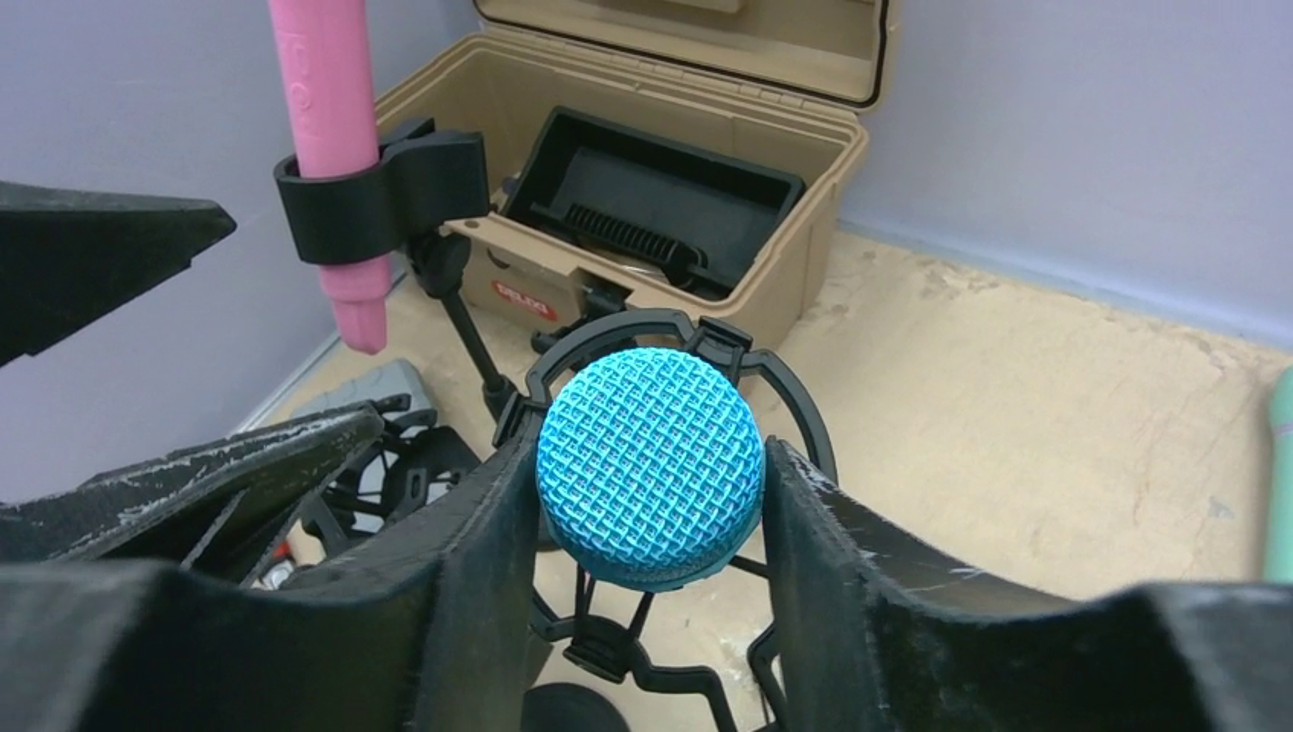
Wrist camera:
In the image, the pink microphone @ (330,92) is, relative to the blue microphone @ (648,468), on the left.
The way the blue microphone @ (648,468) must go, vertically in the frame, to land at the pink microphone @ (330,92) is up.
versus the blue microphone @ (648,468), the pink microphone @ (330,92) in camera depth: farther
